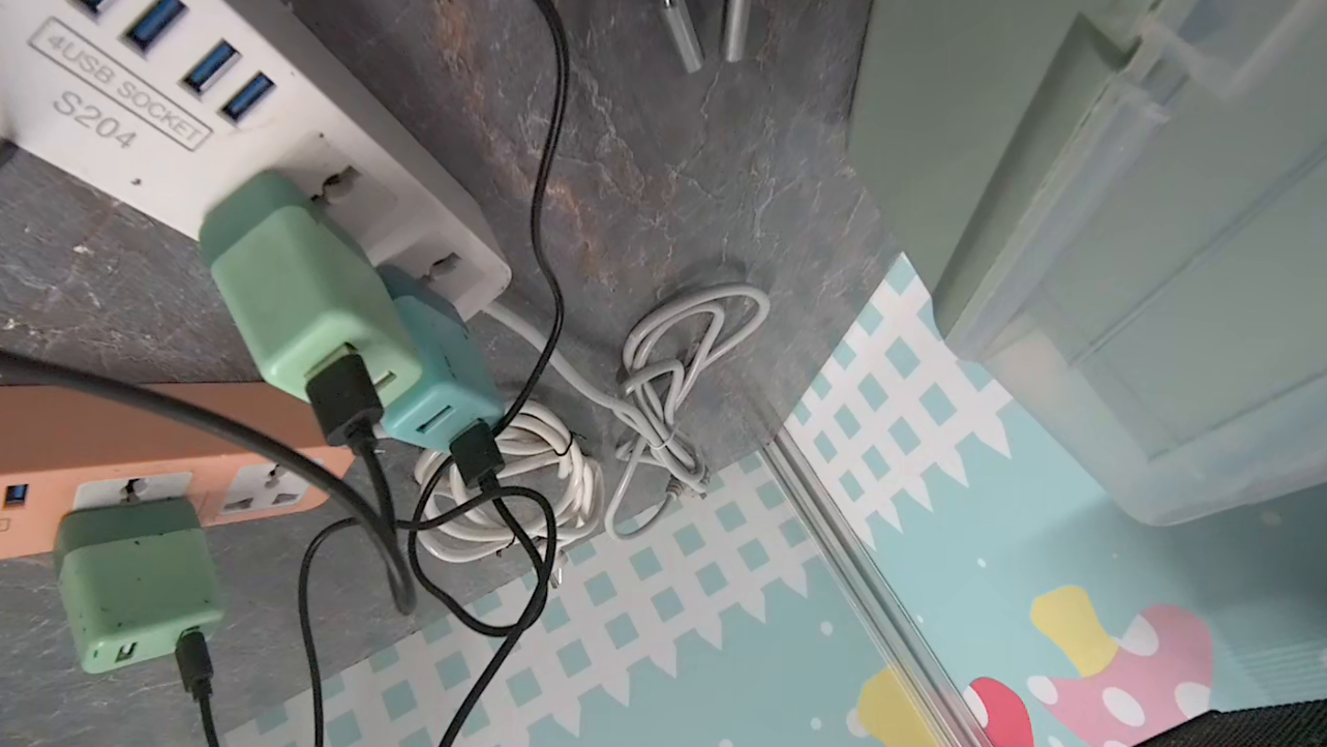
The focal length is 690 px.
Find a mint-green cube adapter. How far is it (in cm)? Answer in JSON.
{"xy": [139, 581], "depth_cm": 23.1}
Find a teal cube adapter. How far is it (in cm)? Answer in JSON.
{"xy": [455, 396], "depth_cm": 20.3}
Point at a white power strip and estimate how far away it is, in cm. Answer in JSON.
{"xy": [90, 30], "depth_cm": 12.5}
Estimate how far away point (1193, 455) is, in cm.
23.4
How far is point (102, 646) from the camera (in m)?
0.22
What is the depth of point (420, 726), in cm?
72.1
